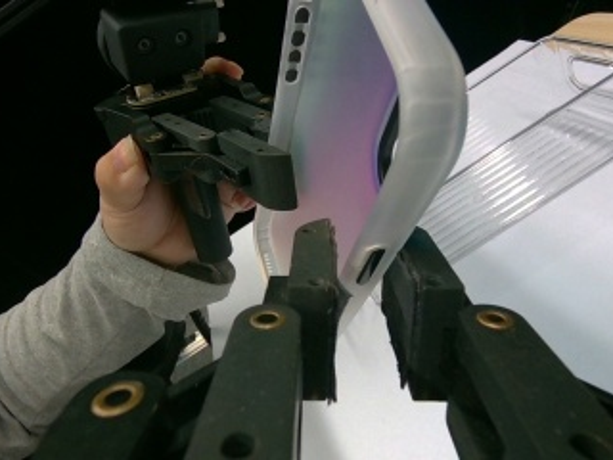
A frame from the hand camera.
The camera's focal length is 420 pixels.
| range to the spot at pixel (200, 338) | 0.429 metres |
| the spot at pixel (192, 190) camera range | 0.247 metres |
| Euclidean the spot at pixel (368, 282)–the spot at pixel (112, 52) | 0.222 metres |
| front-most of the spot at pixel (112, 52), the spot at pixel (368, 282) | the spot at pixel (368, 282) |
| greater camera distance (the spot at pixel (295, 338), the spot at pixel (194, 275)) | the spot at pixel (194, 275) |
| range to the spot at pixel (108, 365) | 0.345 metres |
